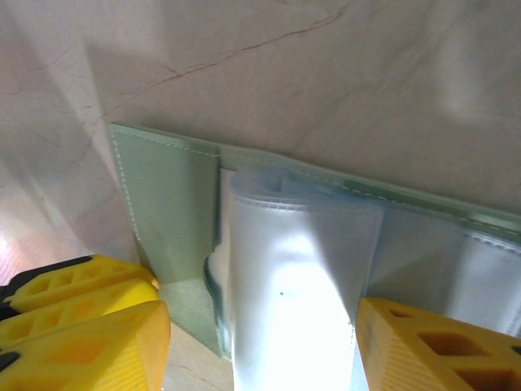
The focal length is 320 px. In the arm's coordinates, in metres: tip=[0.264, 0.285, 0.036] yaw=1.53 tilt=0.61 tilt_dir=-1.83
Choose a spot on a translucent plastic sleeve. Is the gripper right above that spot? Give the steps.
Translucent plastic sleeve: at (293, 277)
Where the gripper would land: (279, 298)
Error right in the image ≈ 0.004 m
Error up in the image ≈ 0.008 m
Image right, in the arm's axes = (cos(yaw), sin(yaw)) = (cos(1.53), sin(1.53)) = (0.041, 0.999)
Image up, in the arm's axes = (-sin(yaw), cos(yaw)) = (-0.999, 0.041)
Move = error right · image right + error up · image up = 0.004 · (0.041, 0.999) + 0.008 · (-0.999, 0.041) = (-0.008, 0.004) m
Target = tip + move = (0.264, 0.285) + (-0.008, 0.004) = (0.256, 0.289) m
Distance to move = √((-0.008)² + 0.004²) = 0.009 m
Lined up (within 0.02 m)? 0.009 < 0.02, so yes
